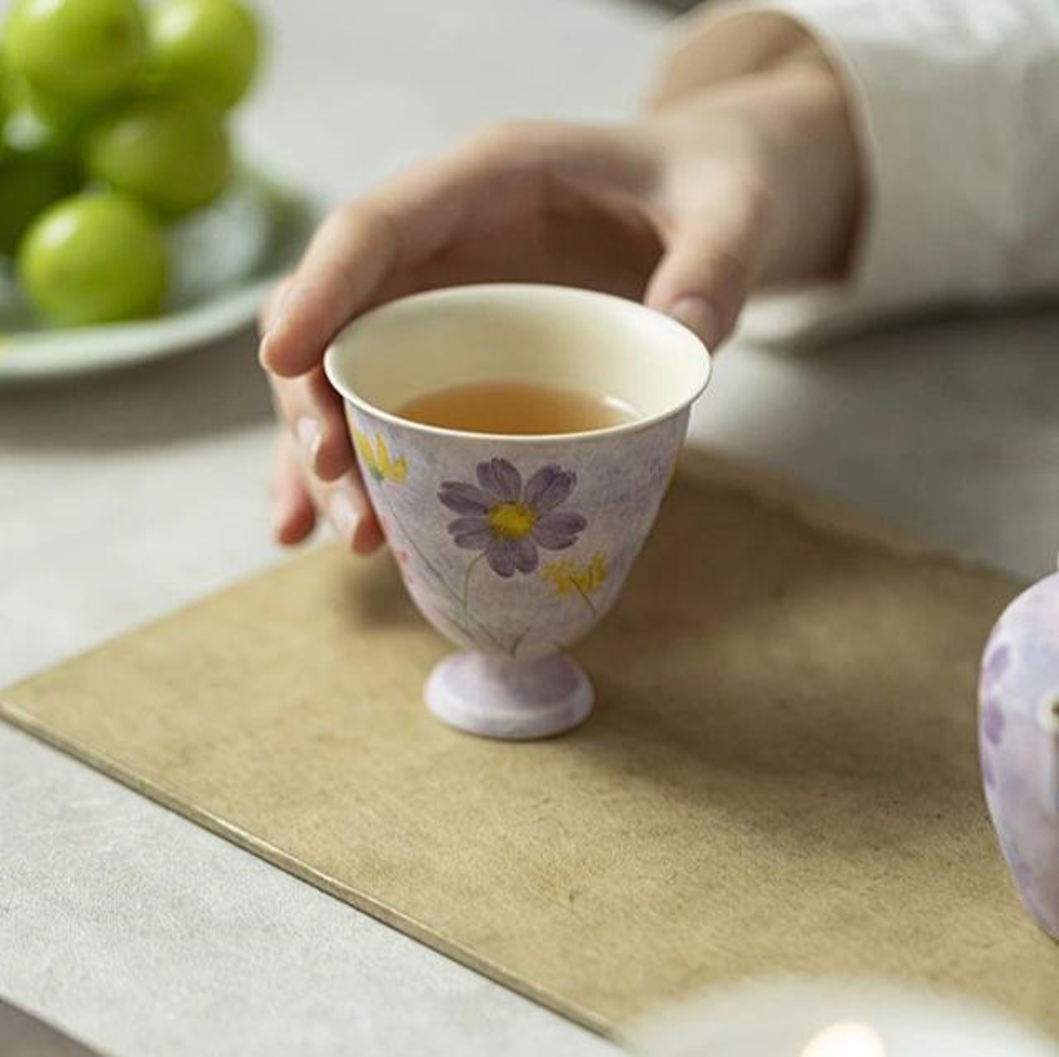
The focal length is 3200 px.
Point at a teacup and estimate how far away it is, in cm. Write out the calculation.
Position in the image: (517, 493)
Edges: (507, 735), (520, 285)
Size in the image = √((520 - 507)² + (735 - 285)²) = 450 px
True size ≈ 7.0 cm
Distance = focal length × true size / size in the image = 3200 × 7.0 / 450 = 49.8 cm
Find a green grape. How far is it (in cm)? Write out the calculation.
Position in the image: (95, 260)
Edges: (17, 263), (166, 257)
Size in the image = √((166 - 17)² + (263 - 257)²) = 149 px
True size ≈ 2.9 cm
Distance = focal length × true size / size in the image = 3200 × 2.9 / 149 = 62.3 cm
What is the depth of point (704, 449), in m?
0.601
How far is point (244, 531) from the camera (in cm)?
58.2
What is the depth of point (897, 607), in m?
0.548
